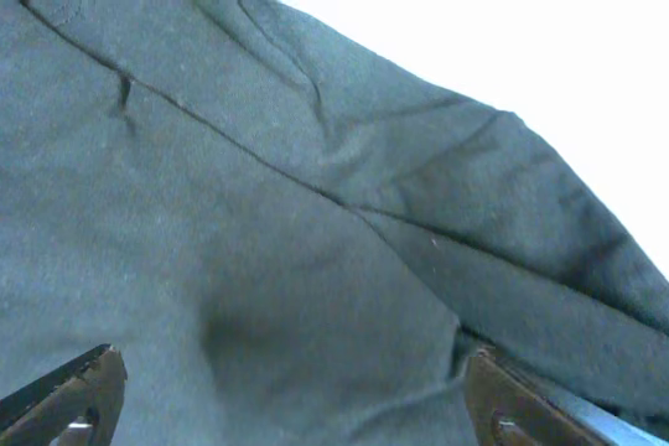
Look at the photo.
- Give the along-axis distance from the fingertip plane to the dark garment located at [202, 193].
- about 2.6 in
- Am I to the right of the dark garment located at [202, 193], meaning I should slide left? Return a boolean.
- true
